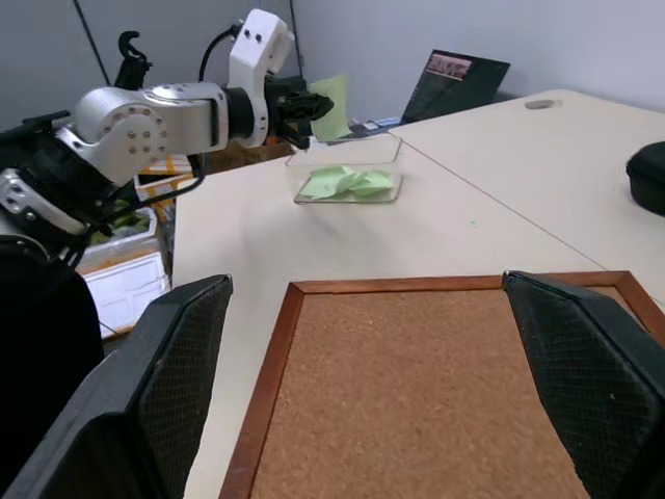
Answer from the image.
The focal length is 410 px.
<question>how much farther is point 272,438 compared to point 588,356
Say it as you would aloud.</question>
<answer>nineteen centimetres</answer>
<question>how far point 588,356 from point 215,451
Say it as you would aloud.</question>
<answer>twenty-five centimetres</answer>
<question>How far does point 439,449 lie from the point of view of this shot? Say it as you would aloud.</question>
<answer>twenty-four centimetres</answer>
<question>camera to point 215,451 distance pls
Say it as you would aloud.</question>
<answer>twenty-seven centimetres</answer>
<question>Report the depth value at point 427,384. Say it as you would aloud.</question>
<answer>twenty-seven centimetres</answer>
<question>How far away does point 275,446 sit from the point where this was shot? Say it as you would aloud.</question>
<answer>twenty-five centimetres</answer>
<question>At what distance from the camera does point 346,414 appear? Say it as you would aloud.</question>
<answer>twenty-six centimetres</answer>
